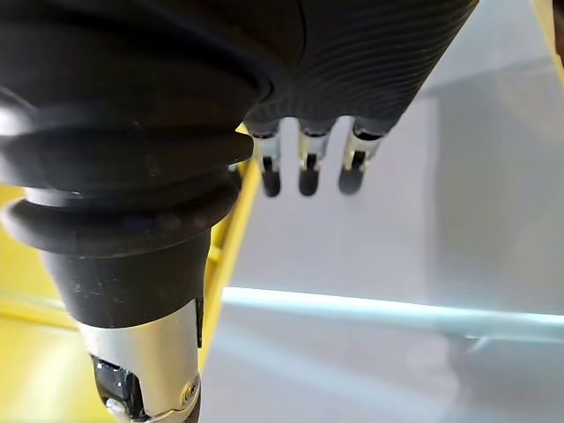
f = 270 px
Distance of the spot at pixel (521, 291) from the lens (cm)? 55.9 centimeters
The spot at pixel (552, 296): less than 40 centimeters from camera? No
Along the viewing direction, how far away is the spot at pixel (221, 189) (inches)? 2.8 inches
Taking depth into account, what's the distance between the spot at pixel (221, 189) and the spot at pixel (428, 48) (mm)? 62 millimeters
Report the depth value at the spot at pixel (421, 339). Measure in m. 0.620 meters
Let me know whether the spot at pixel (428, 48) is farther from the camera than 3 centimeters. Yes
